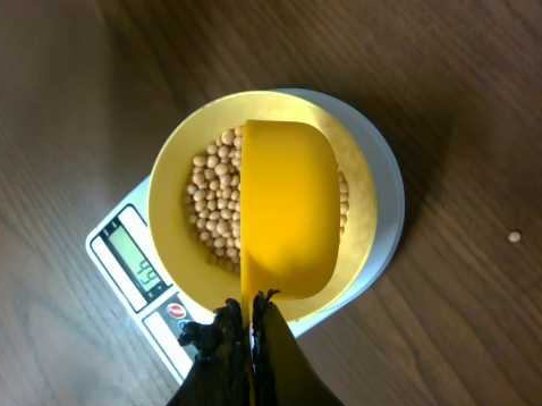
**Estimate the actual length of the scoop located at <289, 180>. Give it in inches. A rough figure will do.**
2

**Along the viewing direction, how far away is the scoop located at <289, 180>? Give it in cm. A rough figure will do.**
12

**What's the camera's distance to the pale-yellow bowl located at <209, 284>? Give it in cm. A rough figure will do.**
21

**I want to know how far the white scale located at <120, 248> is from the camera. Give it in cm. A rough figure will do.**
28

